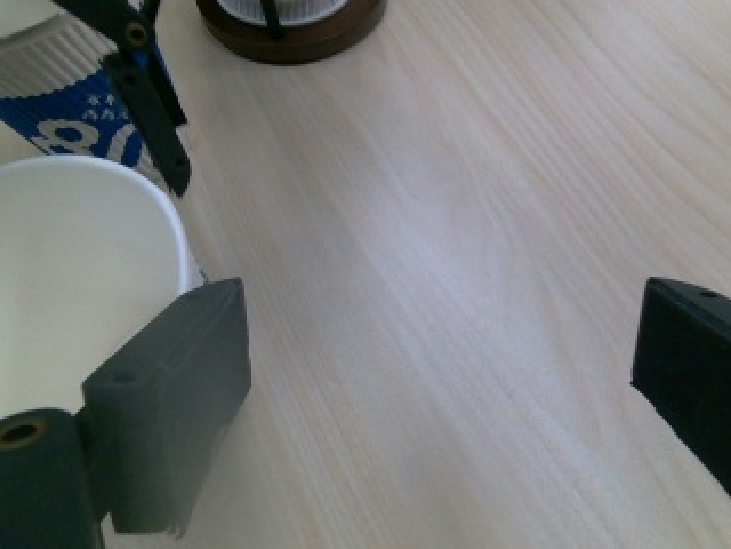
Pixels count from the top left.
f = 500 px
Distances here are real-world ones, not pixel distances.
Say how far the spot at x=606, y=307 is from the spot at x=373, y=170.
121 millimetres
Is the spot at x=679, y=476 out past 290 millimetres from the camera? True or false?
false
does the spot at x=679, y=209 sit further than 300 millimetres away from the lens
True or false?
false
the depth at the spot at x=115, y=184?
133 millimetres
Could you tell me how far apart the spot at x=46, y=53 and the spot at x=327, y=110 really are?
123 millimetres
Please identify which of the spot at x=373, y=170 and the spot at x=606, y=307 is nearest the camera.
the spot at x=606, y=307
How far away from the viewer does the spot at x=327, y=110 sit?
252 millimetres
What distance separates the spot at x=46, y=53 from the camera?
161 millimetres
